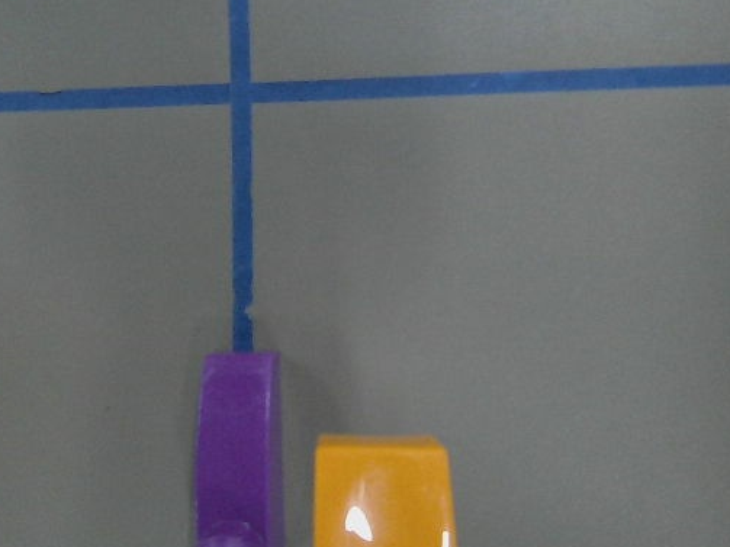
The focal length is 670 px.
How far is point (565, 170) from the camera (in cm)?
30.4
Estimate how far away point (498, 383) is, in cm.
30.2
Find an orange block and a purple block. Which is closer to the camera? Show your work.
Orange block: at (383, 501), depth ≈ 15.1 cm
Purple block: at (238, 462), depth ≈ 27.0 cm
Compare the depths: 15.1 < 27.0
Closer to the camera: orange block
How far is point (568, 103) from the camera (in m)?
0.305
